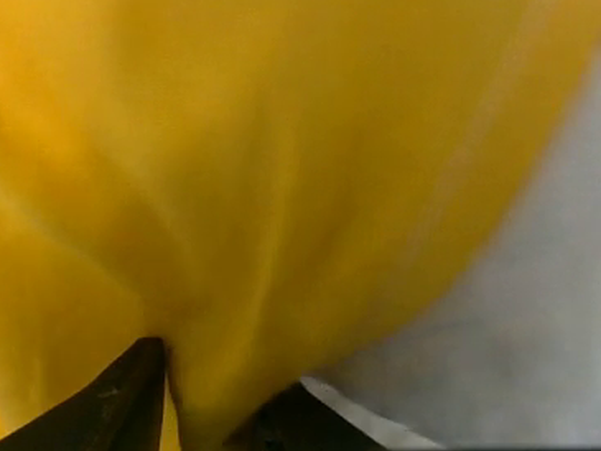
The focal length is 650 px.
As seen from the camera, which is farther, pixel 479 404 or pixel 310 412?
pixel 479 404

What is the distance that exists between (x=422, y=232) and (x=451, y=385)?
0.130ft

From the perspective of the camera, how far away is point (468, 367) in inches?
5.98

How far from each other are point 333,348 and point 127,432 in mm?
60

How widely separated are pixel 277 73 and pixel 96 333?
0.073 meters

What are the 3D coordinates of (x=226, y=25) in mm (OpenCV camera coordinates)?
(-15, -40, 131)

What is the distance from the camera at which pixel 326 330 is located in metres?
0.144

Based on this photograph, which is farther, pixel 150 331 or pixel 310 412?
pixel 150 331

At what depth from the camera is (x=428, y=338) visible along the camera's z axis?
5.96 inches

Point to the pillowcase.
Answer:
(190, 204)

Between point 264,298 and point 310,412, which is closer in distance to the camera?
point 310,412

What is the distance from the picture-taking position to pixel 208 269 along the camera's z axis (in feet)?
0.468

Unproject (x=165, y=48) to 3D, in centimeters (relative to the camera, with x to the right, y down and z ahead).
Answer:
(-2.8, -3.6, 13.3)

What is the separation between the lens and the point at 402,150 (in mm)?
134

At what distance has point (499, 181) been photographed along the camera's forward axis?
0.140 m

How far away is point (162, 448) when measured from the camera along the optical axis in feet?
0.452

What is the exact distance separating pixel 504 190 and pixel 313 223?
0.132ft

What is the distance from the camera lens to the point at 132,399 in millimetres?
102
